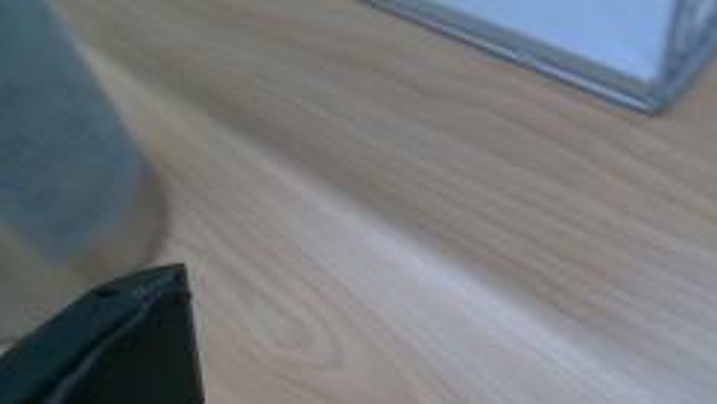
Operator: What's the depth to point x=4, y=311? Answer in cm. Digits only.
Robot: 21.0
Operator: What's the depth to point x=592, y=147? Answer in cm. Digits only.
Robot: 23.3
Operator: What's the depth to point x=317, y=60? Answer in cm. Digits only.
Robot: 29.7
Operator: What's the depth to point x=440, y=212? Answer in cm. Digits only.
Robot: 22.7
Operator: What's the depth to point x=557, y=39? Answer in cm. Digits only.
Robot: 25.4
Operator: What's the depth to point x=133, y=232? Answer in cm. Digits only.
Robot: 22.8
